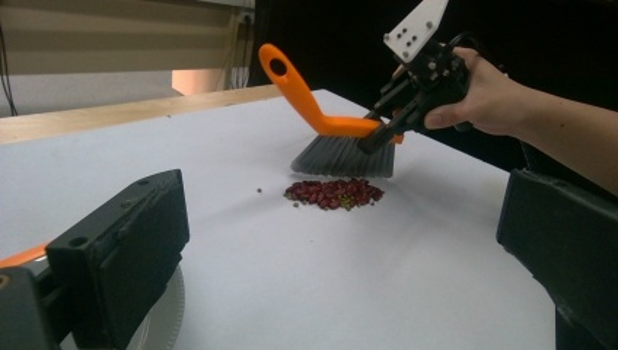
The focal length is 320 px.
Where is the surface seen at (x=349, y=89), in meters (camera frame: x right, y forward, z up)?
(0.152, 1.197, 0.323)

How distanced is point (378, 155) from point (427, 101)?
10.7cm

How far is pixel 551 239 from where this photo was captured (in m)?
0.074

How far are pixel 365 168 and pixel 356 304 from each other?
19.8 cm

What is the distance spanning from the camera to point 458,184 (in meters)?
0.480

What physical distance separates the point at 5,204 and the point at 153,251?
0.897ft

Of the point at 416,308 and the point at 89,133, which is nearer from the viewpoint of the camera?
the point at 416,308

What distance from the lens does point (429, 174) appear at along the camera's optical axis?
486mm

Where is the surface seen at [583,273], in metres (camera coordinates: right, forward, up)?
(0.058, 0.066, -0.021)

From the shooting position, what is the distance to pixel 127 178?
31.4cm

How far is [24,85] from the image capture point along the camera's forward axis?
124.1cm

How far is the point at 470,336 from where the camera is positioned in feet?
0.815

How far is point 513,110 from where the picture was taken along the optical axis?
1.094 ft

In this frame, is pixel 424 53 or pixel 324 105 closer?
pixel 424 53

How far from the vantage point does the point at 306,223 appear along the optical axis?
1.051ft

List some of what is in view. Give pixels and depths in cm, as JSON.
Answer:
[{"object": "brush", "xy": [305, 102], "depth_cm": 31.6}]

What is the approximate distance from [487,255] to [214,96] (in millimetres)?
498
